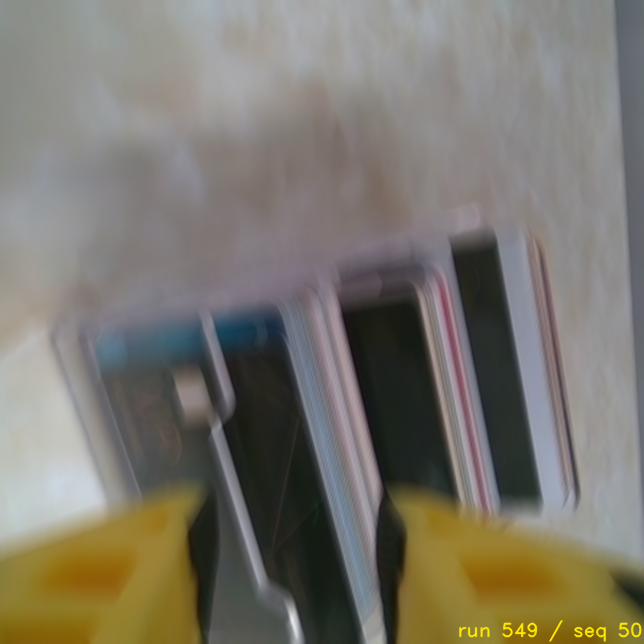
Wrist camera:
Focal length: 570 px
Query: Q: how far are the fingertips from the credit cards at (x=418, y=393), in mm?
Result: 66 mm, roughly.
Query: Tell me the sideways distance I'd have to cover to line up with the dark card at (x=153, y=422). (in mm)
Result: Roughly 37 mm to the left for the dark card at (x=153, y=422).
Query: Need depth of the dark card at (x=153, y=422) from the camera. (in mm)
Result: I'd estimate 144 mm.
